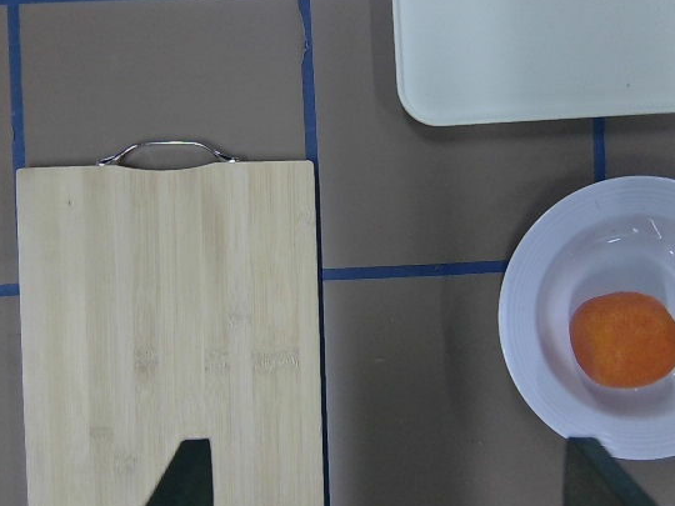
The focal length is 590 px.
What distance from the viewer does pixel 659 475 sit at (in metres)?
0.496

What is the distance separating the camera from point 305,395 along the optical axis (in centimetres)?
47.7

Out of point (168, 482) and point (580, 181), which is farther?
point (580, 181)

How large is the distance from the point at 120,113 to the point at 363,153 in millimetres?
199

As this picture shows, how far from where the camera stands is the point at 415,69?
0.468m

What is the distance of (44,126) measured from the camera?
0.475m

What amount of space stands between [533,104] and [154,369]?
0.374m

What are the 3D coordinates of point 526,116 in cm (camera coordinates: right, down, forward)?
(15.4, -11.1, 47.1)

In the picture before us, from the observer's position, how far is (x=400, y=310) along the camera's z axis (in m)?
0.485

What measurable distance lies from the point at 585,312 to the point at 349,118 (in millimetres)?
243

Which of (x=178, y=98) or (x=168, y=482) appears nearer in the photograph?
(x=168, y=482)

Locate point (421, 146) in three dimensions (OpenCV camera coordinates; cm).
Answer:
(6.9, -8.7, 47.6)

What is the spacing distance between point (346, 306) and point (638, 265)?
9.61 inches

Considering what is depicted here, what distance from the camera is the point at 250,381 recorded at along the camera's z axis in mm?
475

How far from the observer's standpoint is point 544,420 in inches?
18.64

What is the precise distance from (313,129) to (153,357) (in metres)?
0.225

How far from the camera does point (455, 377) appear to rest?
0.490 m

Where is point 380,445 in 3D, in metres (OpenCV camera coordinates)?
(0.036, 0.162, 0.494)

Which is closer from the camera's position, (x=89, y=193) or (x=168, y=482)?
(x=168, y=482)

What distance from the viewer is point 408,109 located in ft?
1.536

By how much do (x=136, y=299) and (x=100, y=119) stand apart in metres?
0.149
